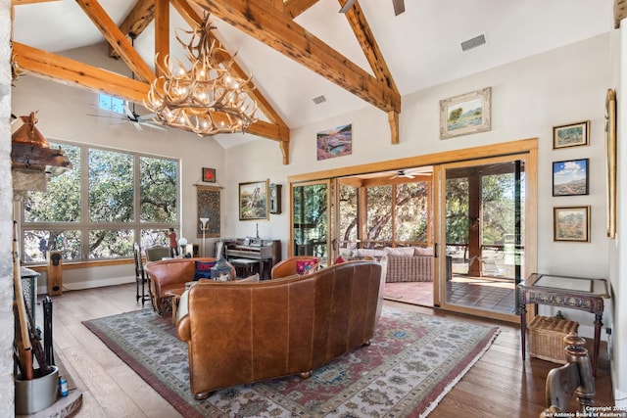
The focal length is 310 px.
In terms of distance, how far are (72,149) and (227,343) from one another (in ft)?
20.4

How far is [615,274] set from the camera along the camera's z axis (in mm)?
2398

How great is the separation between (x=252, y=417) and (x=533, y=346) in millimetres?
2750

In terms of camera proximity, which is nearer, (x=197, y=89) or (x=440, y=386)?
(x=440, y=386)

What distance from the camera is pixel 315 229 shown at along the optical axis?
6.78 m

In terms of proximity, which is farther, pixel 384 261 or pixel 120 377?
pixel 384 261

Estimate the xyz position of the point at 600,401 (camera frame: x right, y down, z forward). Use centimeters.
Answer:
(216, 145, 237)

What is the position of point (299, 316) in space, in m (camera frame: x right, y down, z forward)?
(-0.11, 0.85, 2.47)

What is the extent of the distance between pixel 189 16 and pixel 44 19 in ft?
7.10

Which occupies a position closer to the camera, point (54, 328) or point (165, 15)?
point (54, 328)

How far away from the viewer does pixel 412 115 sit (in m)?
5.18

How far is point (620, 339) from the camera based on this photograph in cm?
203

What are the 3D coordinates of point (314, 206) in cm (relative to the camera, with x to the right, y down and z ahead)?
(3, -6, 679)

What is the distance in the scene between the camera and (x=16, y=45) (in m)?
3.86

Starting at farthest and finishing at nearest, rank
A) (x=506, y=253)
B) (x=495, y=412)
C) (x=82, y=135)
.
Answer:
(x=82, y=135), (x=506, y=253), (x=495, y=412)

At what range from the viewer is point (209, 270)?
4824mm

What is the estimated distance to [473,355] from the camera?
122 inches

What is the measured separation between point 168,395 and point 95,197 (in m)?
5.72

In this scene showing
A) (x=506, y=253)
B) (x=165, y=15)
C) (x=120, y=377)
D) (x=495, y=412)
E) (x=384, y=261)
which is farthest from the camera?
(x=165, y=15)

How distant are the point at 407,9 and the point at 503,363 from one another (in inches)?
171

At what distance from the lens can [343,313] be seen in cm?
284

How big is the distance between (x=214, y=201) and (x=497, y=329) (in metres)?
6.98

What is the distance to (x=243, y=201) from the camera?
27.0ft
